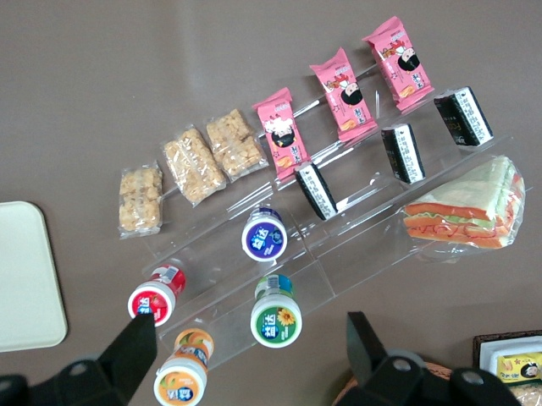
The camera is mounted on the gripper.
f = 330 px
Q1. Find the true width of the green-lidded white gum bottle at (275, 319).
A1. 5 centimeters

